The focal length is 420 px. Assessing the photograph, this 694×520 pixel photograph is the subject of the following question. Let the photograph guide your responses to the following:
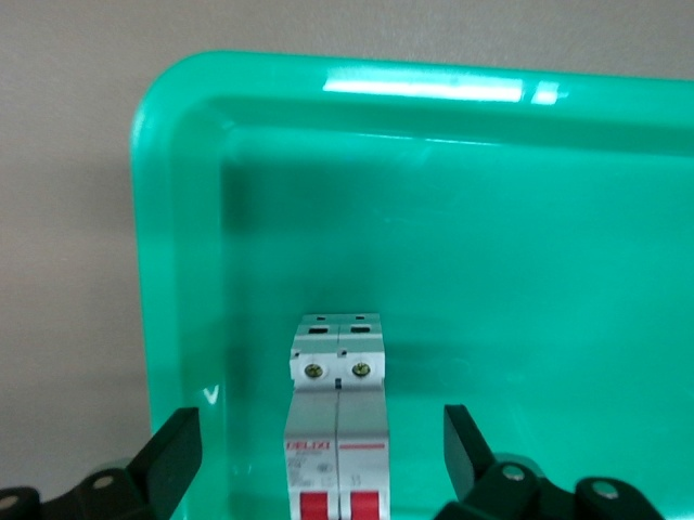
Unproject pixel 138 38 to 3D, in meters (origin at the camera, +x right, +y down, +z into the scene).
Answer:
(-0.086, -0.091, 0.169)

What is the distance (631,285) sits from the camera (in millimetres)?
189

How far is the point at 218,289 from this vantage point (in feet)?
0.638

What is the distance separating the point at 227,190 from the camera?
18.3cm

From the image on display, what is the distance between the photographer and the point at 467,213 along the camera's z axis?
183mm

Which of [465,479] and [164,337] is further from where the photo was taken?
[164,337]

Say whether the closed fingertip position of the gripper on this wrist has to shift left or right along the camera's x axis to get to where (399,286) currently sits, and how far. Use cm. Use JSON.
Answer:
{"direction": "right", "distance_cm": 3.4}

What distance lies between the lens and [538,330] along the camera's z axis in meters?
0.197

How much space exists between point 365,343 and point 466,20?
0.438 ft

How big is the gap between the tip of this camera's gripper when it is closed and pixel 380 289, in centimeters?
6.1

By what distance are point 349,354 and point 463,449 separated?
54 millimetres

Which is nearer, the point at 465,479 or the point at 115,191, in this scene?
the point at 465,479

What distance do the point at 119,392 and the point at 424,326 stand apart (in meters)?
0.161

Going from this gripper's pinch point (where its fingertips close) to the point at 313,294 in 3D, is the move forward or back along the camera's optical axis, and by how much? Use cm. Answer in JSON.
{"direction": "forward", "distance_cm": 3.2}

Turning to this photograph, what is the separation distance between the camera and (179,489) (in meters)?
0.131

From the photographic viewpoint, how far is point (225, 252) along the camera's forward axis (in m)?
0.191

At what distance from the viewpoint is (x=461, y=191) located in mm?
180

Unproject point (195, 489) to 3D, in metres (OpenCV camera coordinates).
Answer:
(-0.077, 0.114, 0.209)

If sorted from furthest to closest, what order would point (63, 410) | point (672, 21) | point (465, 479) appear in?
point (63, 410), point (672, 21), point (465, 479)

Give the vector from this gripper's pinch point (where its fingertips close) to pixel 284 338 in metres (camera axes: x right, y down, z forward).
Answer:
(-0.021, -0.023, 0.039)

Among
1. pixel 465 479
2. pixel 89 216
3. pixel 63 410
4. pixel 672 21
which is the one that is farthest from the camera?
pixel 63 410

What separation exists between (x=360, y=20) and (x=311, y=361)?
0.442 feet

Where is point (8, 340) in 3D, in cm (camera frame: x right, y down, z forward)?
(-17.3, 4.0, 21.0)

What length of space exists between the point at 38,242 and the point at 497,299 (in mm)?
216

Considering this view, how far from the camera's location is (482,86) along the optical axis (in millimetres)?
141

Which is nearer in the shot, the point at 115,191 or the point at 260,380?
the point at 115,191

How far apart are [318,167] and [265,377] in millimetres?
106
